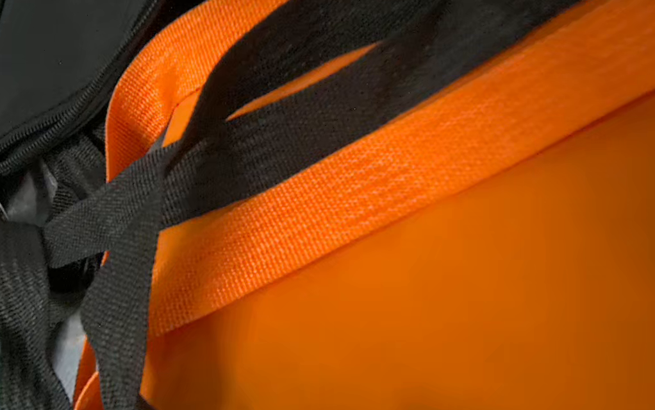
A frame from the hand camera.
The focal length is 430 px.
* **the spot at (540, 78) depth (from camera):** 0.125 m
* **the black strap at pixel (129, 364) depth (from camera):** 0.111 m
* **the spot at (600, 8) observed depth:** 0.124 m
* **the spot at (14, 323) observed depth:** 0.130 m
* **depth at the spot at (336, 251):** 0.131 m
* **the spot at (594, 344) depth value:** 0.120 m
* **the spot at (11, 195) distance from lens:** 0.179 m
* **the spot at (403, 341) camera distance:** 0.125 m
